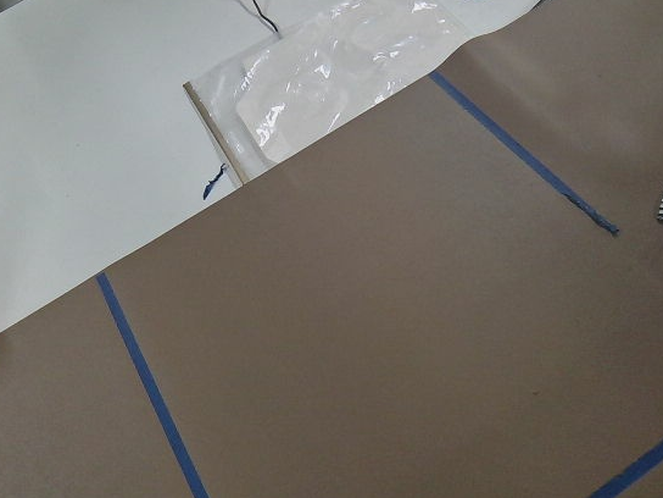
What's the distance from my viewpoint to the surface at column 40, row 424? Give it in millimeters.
~488mm
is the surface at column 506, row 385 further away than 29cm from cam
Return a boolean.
true
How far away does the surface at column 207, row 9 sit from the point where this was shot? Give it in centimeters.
~88.9cm
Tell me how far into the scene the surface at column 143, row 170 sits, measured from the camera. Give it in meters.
~0.747m
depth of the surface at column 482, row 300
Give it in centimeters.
~48.2cm
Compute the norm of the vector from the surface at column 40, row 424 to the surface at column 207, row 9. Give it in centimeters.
~66.6cm
